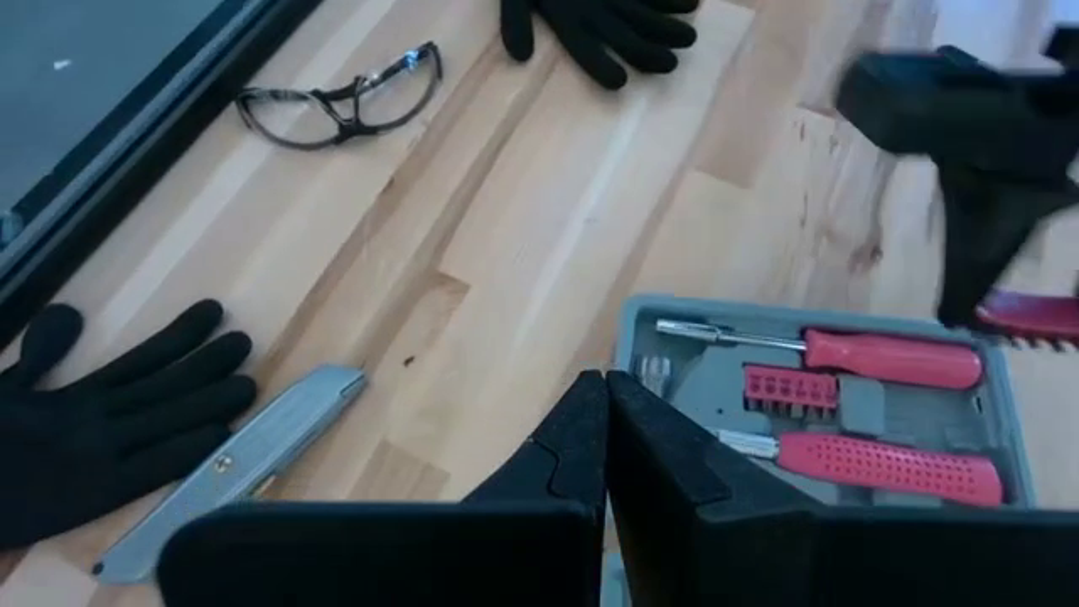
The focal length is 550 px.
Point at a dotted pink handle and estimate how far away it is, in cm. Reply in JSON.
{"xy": [833, 457], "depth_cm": 26.0}
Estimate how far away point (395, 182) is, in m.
0.365
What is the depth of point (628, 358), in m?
0.290
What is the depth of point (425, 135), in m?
0.380
